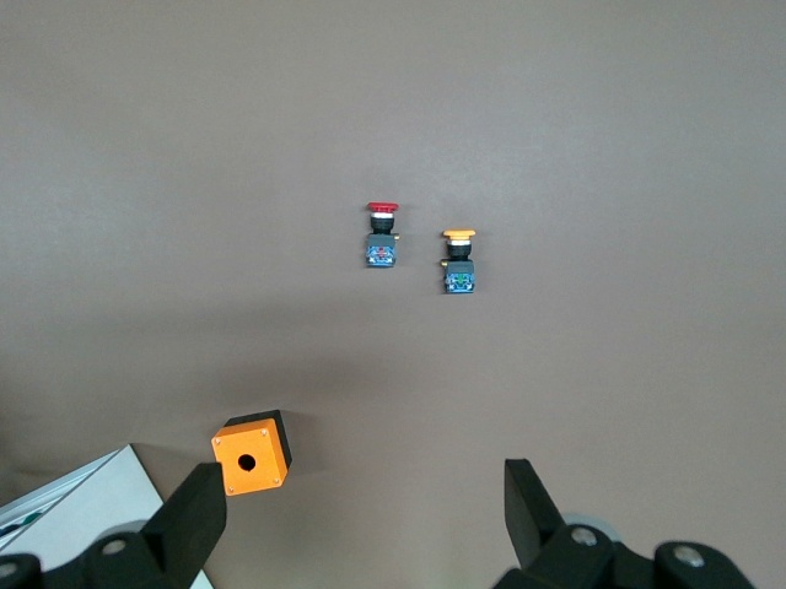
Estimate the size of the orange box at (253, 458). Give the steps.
True size ≈ 9.4 cm
Endpoints: (244, 416), (260, 489)
Size in pixels = √((260 − 244)² + (489 − 416)²) = 75 px
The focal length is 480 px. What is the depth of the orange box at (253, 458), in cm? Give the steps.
Distance = focal length × true size / size in pixels = 480 × 9.4 / 75 = 60.2 cm
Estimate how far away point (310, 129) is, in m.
0.581
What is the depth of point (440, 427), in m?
0.639
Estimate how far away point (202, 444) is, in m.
0.643
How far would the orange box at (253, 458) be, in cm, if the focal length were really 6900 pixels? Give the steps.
Distance = focal length × true size / size in pixels = 6900 × 9.4 / 75 = 864.8 cm
